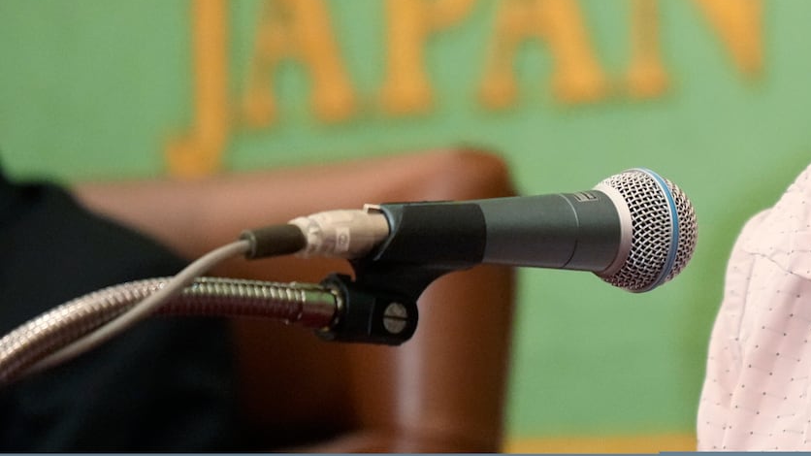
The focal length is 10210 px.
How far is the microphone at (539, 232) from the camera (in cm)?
359.6
